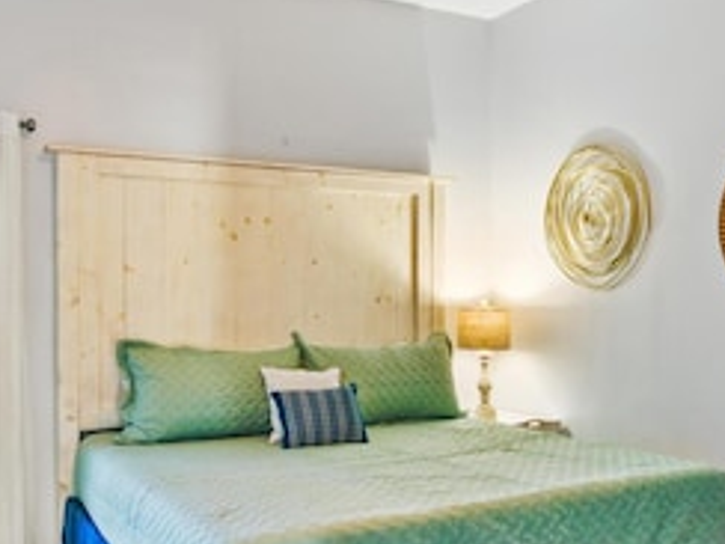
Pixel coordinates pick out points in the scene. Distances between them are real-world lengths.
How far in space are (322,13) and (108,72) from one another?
1.16 meters

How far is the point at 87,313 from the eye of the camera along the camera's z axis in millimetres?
4049

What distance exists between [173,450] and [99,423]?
65 centimetres

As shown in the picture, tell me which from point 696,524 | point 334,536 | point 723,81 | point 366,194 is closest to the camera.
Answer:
point 334,536

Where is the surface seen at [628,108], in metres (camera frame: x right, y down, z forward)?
(1.25, -0.76, 4.11)

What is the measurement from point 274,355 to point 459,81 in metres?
1.99

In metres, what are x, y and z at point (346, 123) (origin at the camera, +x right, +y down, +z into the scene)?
(-0.07, -0.77, 4.76)

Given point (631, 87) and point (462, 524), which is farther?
point (631, 87)

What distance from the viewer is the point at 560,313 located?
452 centimetres

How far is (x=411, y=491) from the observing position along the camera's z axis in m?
2.62

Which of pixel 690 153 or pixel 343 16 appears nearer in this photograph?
pixel 690 153

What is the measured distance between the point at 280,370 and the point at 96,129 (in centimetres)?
138

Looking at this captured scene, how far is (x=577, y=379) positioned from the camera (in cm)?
436

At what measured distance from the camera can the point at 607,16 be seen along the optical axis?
4245 mm

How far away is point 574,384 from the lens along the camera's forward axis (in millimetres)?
4379

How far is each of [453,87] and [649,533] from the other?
305 centimetres

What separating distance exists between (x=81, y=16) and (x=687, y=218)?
9.28 feet

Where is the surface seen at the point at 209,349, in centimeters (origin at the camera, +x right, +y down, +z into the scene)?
(-72, 38, 426)

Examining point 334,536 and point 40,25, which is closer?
point 334,536

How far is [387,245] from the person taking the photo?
15.6 ft

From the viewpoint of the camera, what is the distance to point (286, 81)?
15.1 feet

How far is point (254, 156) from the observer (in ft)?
14.8

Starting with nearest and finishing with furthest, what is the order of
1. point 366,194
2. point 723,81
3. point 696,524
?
point 696,524
point 723,81
point 366,194
